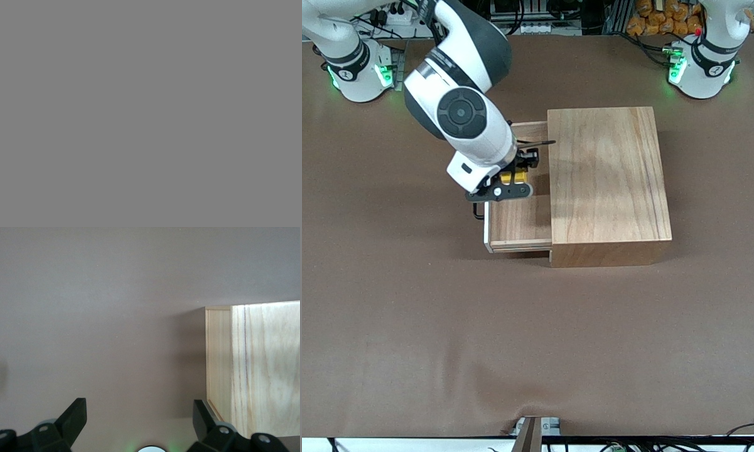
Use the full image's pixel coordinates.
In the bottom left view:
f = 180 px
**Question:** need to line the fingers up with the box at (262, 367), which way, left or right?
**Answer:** Right

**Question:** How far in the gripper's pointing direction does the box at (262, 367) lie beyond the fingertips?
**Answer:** 27 centimeters

